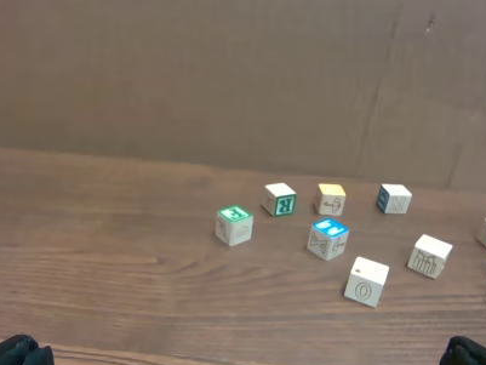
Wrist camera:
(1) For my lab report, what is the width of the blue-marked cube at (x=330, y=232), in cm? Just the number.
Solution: 3.9
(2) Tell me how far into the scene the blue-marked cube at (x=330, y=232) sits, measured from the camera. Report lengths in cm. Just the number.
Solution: 41.4
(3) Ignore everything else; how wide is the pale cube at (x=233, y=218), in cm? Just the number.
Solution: 4.0
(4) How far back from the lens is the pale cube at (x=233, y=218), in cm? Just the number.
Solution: 42.2
